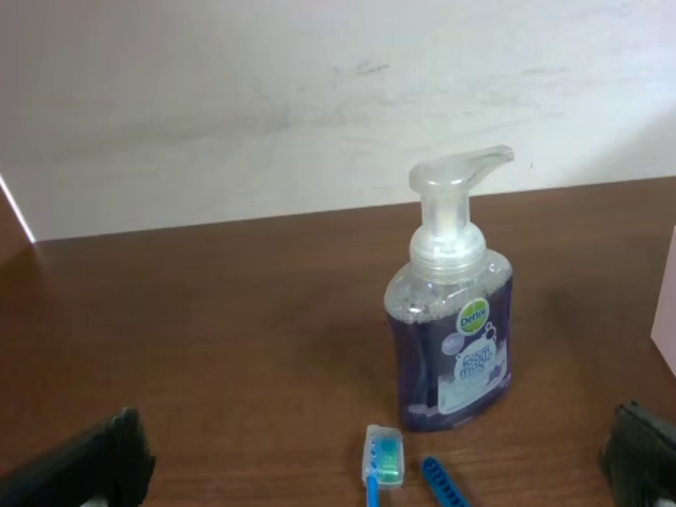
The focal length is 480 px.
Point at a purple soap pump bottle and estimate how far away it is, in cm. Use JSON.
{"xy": [446, 300], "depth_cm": 25.4}
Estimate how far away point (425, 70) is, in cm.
54.8
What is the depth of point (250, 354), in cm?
39.5
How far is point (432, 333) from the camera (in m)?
0.26
